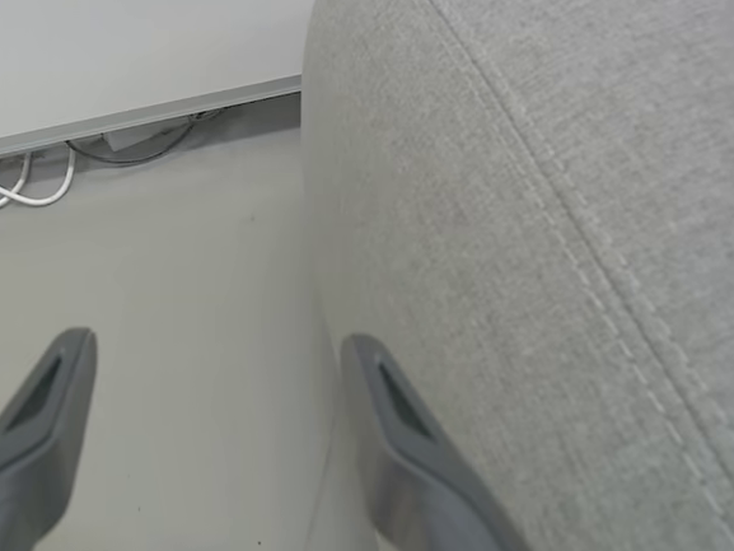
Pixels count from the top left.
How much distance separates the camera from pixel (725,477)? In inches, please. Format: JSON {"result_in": 4.9}
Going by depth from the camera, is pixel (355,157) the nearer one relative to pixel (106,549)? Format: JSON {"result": true}
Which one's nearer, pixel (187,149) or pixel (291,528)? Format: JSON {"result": "pixel (291,528)"}
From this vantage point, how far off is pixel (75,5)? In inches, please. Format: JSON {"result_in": 22.2}
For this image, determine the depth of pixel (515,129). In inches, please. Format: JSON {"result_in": 7.6}
